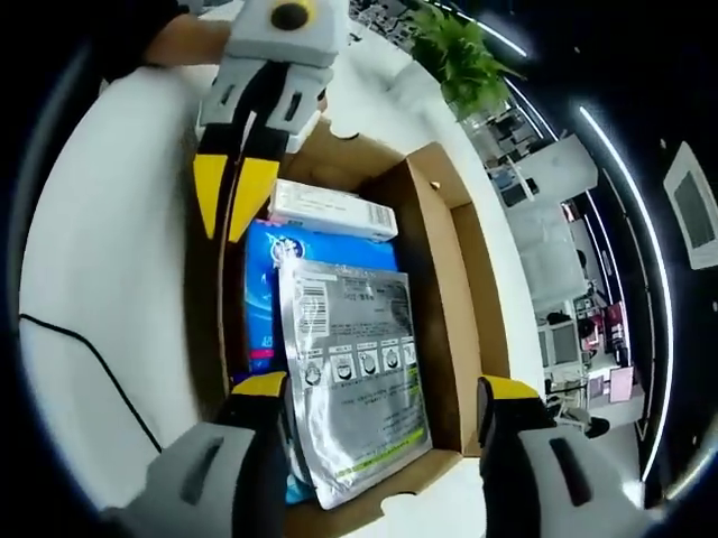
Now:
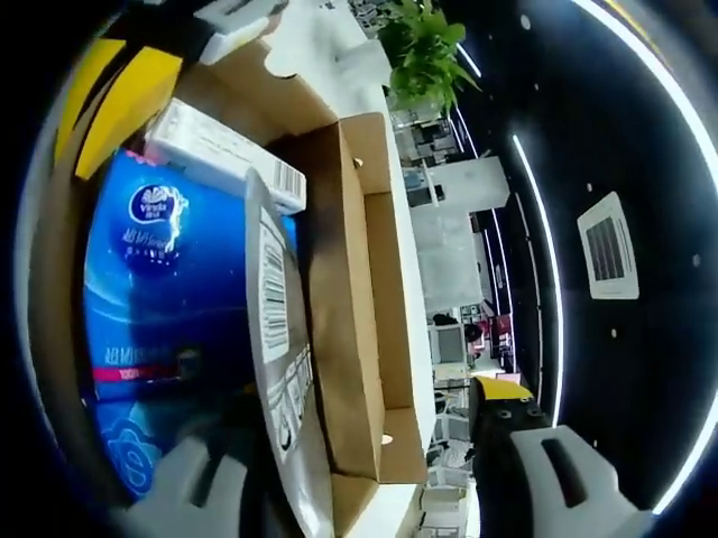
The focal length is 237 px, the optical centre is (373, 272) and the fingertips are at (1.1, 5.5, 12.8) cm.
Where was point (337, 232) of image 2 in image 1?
[424, 249]
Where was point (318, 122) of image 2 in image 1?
[389, 163]
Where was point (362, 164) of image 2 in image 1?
[440, 185]
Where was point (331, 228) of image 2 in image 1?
[421, 245]
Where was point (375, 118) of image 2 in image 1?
[434, 146]
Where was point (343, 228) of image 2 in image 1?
[428, 244]
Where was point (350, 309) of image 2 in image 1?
[441, 312]
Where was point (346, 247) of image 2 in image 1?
[435, 258]
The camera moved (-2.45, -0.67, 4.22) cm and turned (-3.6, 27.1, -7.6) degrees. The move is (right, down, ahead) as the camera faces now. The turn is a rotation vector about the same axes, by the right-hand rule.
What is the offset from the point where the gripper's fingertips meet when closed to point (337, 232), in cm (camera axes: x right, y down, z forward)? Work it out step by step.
Match in image 1: (424, 249)
Lens distortion: too large to triangulate
Depth by eye ≈ 15.1 cm
Right of the camera = (x − centre x) × depth / focal length = (337 − 373) × 15.1 / 237 = -2.3 cm
Down from the camera = (y − centre y) × depth / focal length = (232 − 272) × 15.1 / 237 = -2.5 cm
From the fingertips = (right, down, depth) − fingertips = (-2.3, -2.5, 15.1) − (1.1, 5.5, 12.8) = (-3.4, -8.0, 2.3) cm
Between the fingers? no
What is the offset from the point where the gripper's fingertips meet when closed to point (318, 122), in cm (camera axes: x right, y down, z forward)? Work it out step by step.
Match in image 1: (389, 163)
Lens distortion: too large to triangulate
Depth by eye ≈ 16.1 cm
Right of the camera ≈ -4.5 cm
Down from the camera ≈ -12.2 cm
From the fingertips = (right, down, depth) − fingertips = (-4.5, -12.2, 16.1) − (1.1, 5.5, 12.8) = (-5.6, -17.7, 3.3) cm
Between the fingers? no
